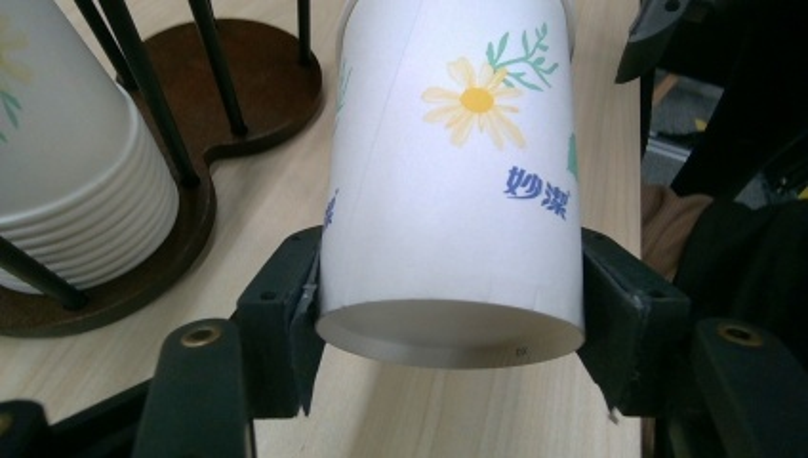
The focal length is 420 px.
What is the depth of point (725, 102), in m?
0.38
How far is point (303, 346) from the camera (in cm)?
7.3
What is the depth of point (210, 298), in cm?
17.1
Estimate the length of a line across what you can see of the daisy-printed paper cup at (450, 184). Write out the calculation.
Real size ≈ 4.4 cm
Edge pixels: (330, 184), (576, 184)
Apparent size = 576 − 330 = 246 px
